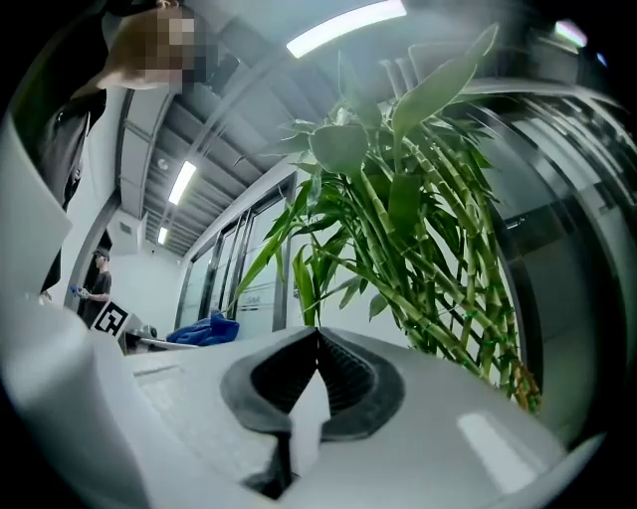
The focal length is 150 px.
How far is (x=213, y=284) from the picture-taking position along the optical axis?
1881mm

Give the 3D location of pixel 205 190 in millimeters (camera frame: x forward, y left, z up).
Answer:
(2373, 2194, 1224)

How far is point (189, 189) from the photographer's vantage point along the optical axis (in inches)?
89.26

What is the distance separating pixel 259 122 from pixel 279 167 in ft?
2.270

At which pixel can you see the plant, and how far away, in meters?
(419, 259), 0.173 meters

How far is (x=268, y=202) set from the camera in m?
1.797

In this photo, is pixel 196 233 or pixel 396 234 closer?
pixel 396 234

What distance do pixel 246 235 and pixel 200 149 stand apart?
163.9 centimetres

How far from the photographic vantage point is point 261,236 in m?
1.564

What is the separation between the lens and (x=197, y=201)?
8.403ft

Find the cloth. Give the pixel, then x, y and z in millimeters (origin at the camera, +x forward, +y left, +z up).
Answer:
(204, 331), at (173, 167, -114)

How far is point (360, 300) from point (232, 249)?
5.620 feet

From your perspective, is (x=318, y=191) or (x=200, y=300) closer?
(x=318, y=191)

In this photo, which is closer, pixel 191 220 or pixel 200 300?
pixel 200 300

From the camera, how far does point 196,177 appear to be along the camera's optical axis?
2088 mm

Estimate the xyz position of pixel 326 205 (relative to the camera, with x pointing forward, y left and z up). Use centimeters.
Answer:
(42.3, -2.3, 14.0)

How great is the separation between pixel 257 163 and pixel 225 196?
1.021 metres

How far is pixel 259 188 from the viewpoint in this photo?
2076 mm

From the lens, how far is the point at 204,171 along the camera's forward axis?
204.4 centimetres
